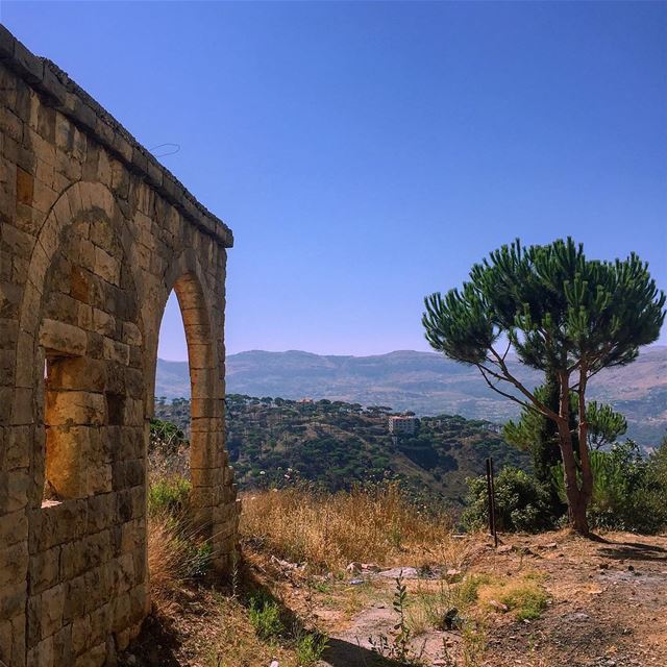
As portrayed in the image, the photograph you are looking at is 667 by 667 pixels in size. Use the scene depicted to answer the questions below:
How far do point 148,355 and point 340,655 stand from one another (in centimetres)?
344

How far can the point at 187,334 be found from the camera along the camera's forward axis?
829 cm

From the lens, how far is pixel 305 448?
33.4 meters

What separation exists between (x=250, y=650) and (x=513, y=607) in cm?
312

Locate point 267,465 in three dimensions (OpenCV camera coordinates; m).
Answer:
(-3.04, 6.05, 29.83)

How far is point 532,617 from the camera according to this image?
6.91m

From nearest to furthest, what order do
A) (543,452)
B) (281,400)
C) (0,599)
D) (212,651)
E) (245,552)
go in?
1. (0,599)
2. (212,651)
3. (245,552)
4. (543,452)
5. (281,400)

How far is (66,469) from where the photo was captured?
4867 mm

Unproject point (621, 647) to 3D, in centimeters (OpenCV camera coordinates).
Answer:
(262, 285, 591)

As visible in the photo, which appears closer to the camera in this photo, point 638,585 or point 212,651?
point 212,651

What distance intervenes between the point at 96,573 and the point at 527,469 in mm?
23403

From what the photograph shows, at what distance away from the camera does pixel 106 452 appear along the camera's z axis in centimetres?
526

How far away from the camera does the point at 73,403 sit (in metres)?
4.94

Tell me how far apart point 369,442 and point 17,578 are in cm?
3530

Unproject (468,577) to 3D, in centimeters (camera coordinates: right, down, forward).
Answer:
(181, 327, 871)

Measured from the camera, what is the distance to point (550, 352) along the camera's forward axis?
11508 mm

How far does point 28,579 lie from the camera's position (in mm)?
4059

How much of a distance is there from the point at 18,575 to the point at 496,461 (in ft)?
95.0

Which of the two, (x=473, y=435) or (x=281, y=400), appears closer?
(x=473, y=435)

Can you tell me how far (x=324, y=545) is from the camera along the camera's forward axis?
1051cm

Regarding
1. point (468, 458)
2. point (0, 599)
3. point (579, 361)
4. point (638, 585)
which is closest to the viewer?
point (0, 599)

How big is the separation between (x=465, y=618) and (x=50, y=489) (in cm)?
459

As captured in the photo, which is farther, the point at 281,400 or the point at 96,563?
the point at 281,400
